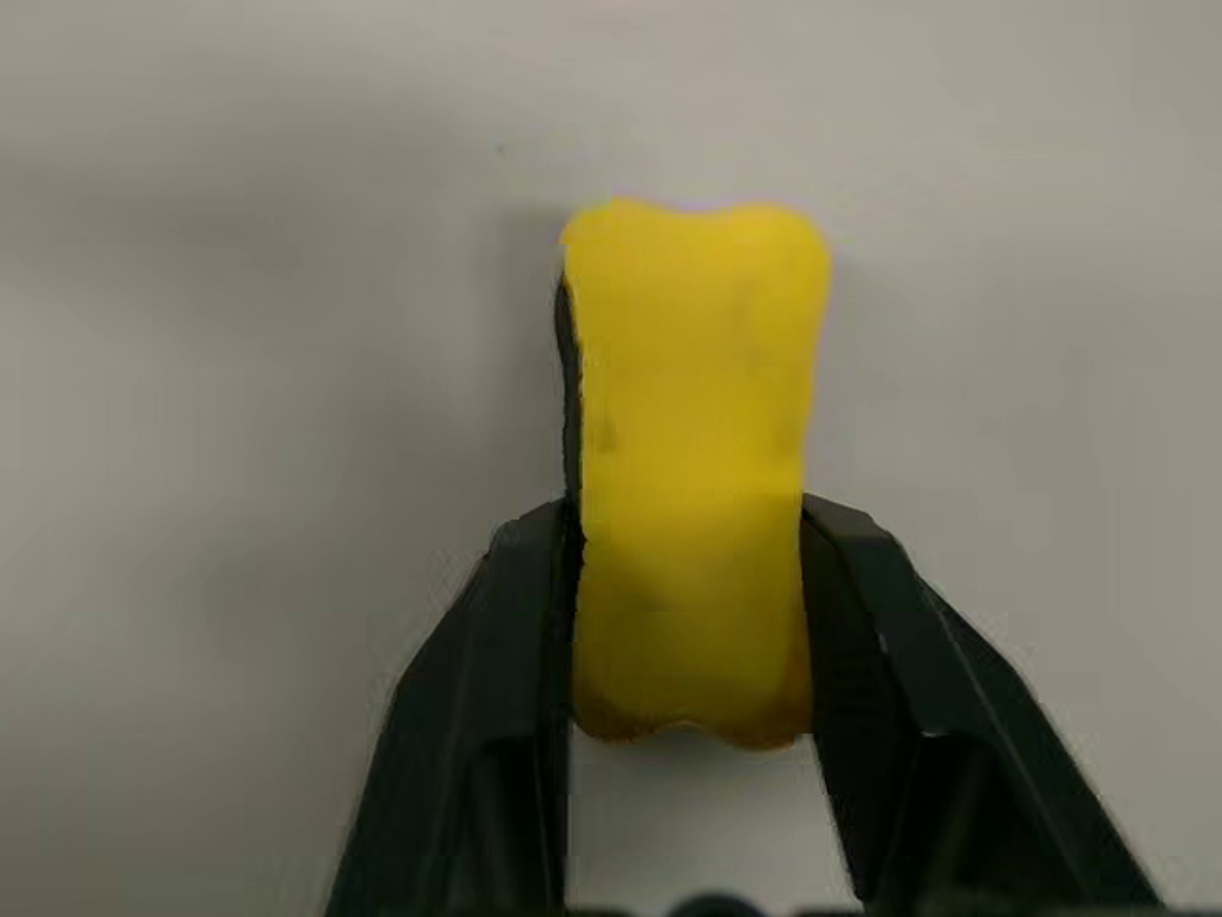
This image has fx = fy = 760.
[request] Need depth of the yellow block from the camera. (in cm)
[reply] 9.4 cm
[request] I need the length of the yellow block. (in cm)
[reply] 6.4 cm
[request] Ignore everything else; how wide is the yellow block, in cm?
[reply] 2.7 cm
